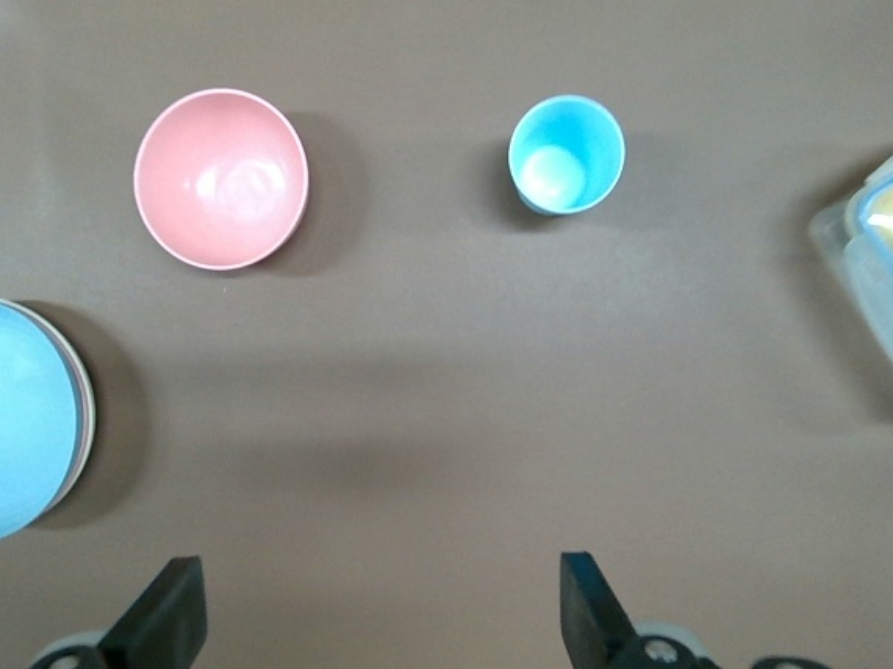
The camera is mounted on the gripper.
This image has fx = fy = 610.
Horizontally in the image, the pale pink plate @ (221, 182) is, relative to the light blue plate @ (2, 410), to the right.
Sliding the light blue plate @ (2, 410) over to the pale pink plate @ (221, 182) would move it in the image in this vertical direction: up.
